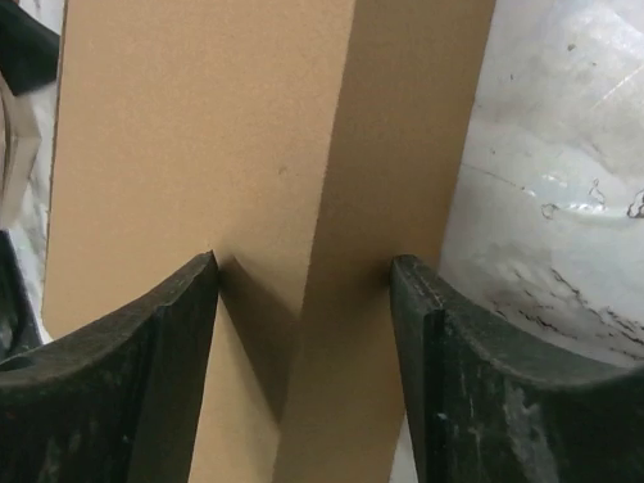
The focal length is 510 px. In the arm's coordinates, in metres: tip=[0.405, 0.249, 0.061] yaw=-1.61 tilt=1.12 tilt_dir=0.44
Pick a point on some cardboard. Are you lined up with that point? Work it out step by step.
Cardboard: pixel (272, 46)
Going straight down, the gripper lands at: (305, 262)
Offset right in the picture ≈ 0.006 m, after correcting for the viewing angle (in raw pixels, the point is left of the landing spot)
Offset up in the picture ≈ 0.058 m
Picture right, in the arm's axes = (cos(yaw), sin(yaw)) = (cos(-1.61), sin(-1.61)) = (-0.039, -0.999)
Picture up, in the arm's axes = (-sin(yaw), cos(yaw)) = (0.999, -0.039)
Move = offset right * picture right + offset up * picture up = 0.006 * (-0.039, -0.999) + 0.058 * (0.999, -0.039) = (0.058, -0.008) m
Target = tip + move = (0.405, 0.249) + (0.058, -0.008) = (0.463, 0.241) m
Distance to move = sqrt(0.058^2 + (-0.008)^2) = 0.059 m
Lined up (within 0.02 m)? 0.059 >= 0.02, so no
